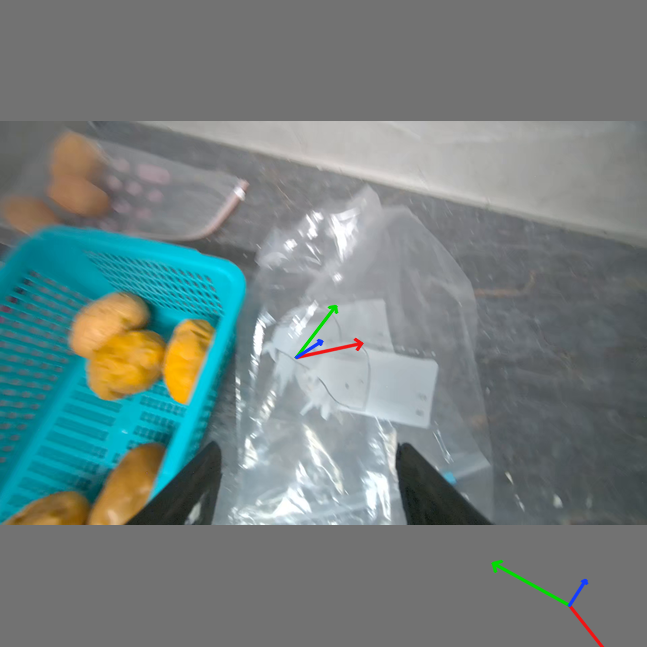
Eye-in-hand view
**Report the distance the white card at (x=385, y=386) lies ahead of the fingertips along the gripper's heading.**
0.158 metres

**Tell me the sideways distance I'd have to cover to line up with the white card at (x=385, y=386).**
0.090 metres right

